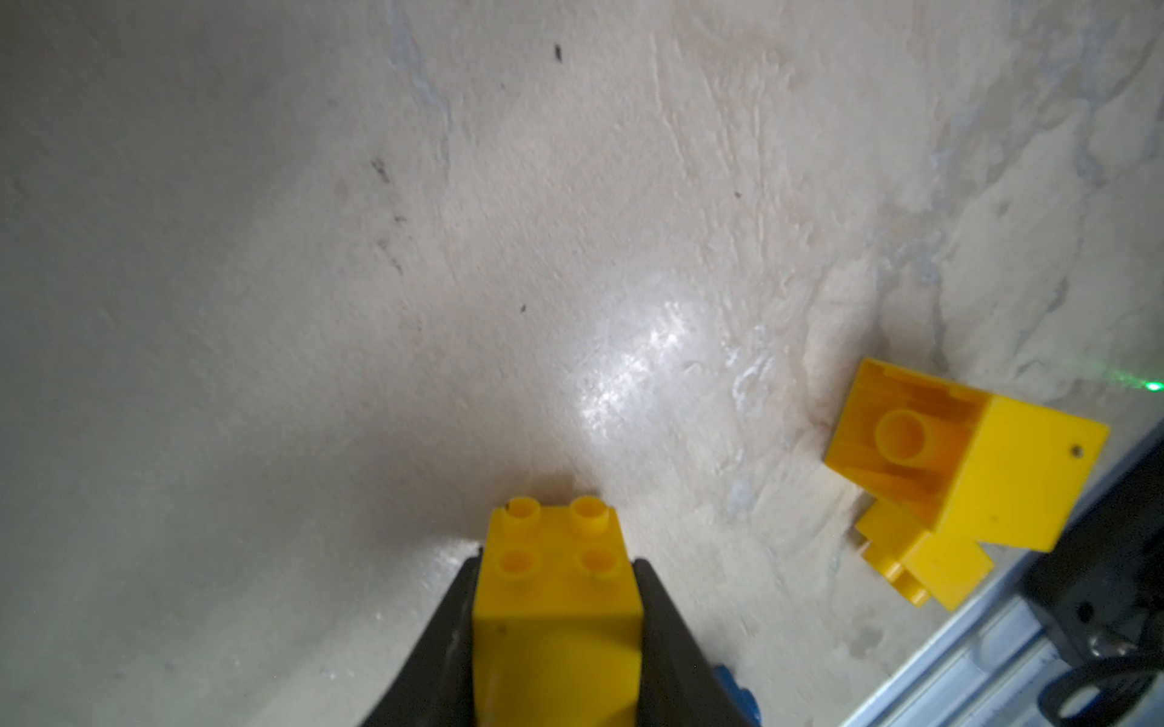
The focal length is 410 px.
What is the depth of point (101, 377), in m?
0.081
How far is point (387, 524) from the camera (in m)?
0.098
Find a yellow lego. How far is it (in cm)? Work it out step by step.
Pixel: (555, 604)
Endpoints: (473, 611), (642, 611)
Size in the image = 642 - 473 = 169 px
Real size ≈ 2.9 cm
Depth = focal length * real size / size in the image = 410 * 2.9 / 169 = 7.0 cm
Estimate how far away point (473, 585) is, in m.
0.083
